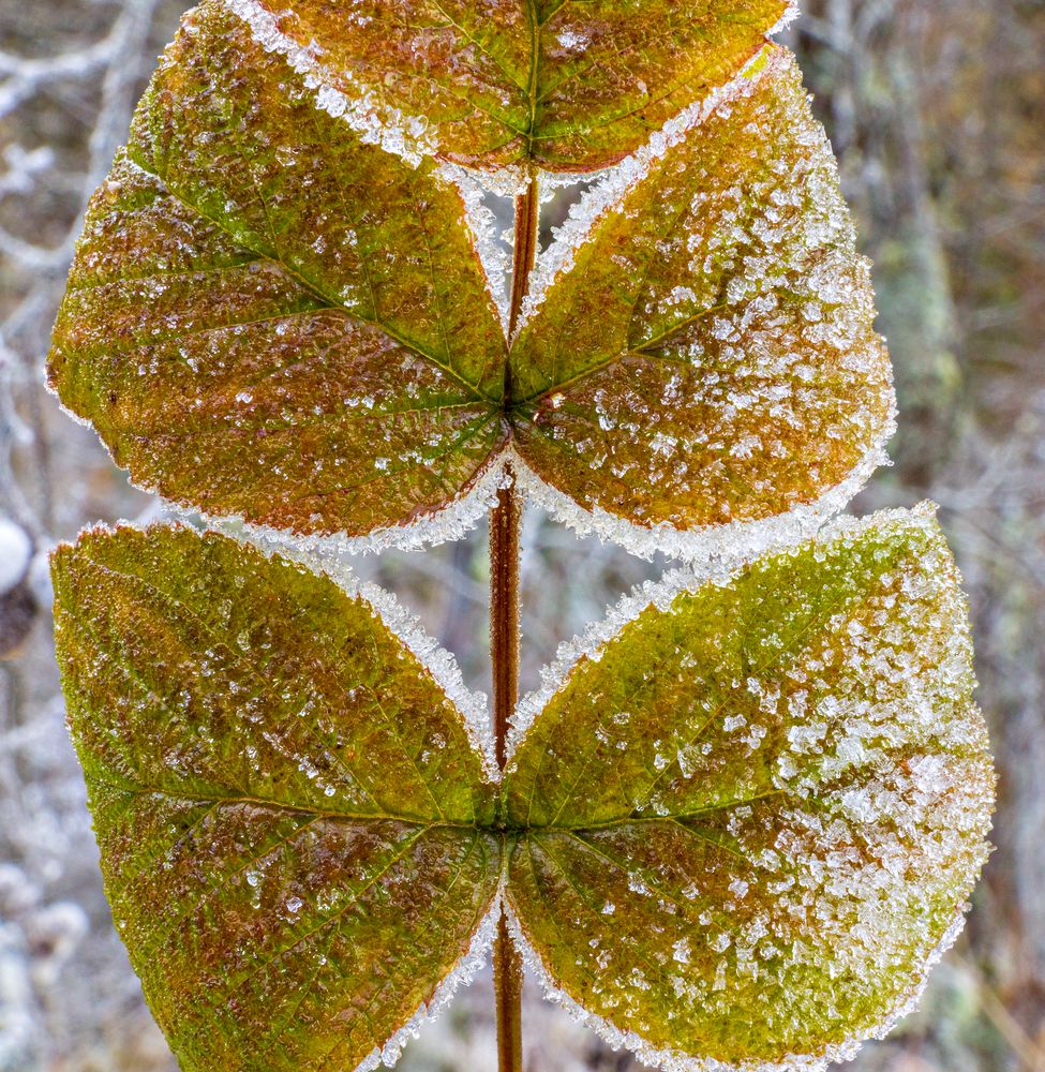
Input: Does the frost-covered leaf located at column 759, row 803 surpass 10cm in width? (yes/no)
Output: no
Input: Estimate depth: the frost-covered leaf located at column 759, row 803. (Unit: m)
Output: 0.111m
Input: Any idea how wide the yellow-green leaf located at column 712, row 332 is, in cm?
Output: 3.5cm
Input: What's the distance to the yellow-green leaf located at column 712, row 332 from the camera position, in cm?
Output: 10.9cm
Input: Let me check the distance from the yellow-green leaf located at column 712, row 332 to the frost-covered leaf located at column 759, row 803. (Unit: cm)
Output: 3.5cm
